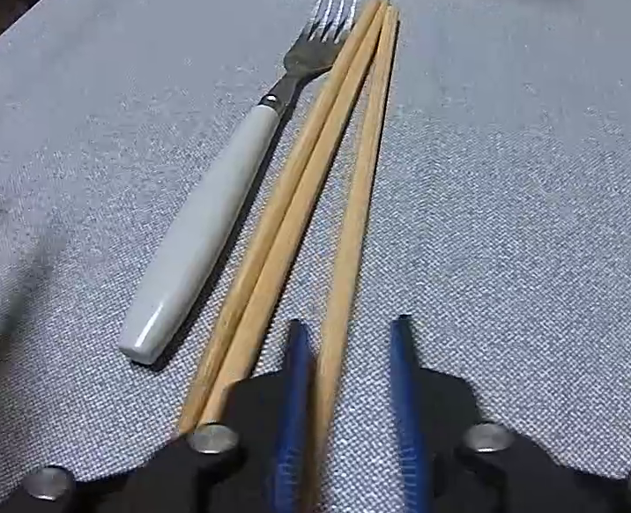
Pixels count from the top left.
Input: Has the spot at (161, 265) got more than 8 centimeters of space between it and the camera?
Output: Yes
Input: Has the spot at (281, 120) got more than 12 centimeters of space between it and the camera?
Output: Yes
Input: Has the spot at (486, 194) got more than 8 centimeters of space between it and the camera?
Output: Yes
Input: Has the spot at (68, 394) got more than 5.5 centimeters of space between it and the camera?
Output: Yes
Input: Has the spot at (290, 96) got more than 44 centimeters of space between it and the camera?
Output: No
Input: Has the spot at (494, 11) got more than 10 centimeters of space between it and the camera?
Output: Yes
